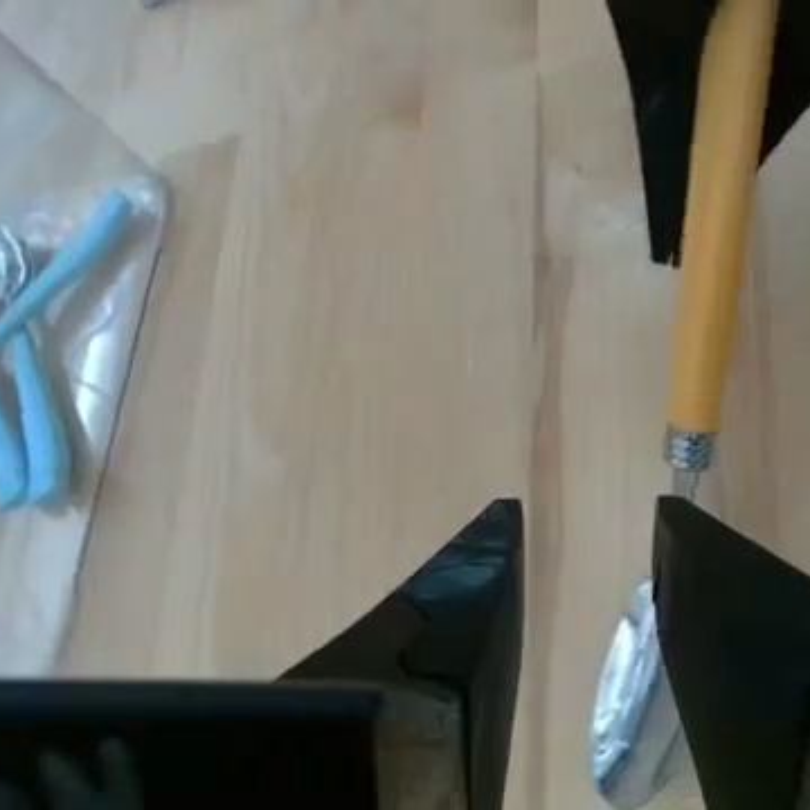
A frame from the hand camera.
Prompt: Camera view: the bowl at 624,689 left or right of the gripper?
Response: right

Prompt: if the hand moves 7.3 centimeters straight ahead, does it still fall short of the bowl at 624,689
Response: no

